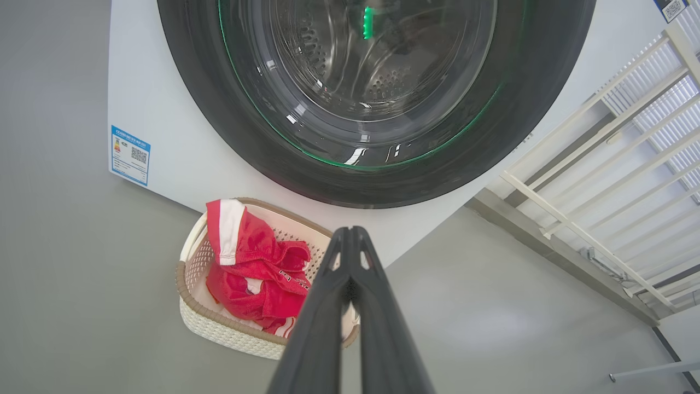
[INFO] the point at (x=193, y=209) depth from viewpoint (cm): 59.7
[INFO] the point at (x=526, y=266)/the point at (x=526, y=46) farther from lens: point at (x=526, y=266)
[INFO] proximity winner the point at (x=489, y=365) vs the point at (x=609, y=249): point at (x=489, y=365)
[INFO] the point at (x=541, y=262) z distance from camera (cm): 168.1
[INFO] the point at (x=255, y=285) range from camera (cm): 47.5
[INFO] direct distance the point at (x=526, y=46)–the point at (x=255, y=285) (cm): 53.1
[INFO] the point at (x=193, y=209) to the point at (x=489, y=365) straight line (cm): 93.5
